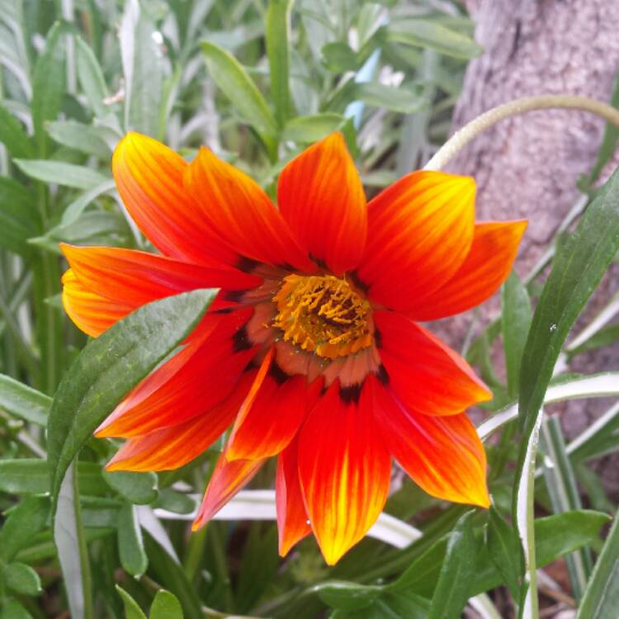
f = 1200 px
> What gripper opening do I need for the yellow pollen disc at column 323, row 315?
1.5 centimetres
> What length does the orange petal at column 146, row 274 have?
3.0 centimetres
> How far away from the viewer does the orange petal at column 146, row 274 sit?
19.1 centimetres
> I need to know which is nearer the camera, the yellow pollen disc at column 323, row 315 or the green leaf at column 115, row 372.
the green leaf
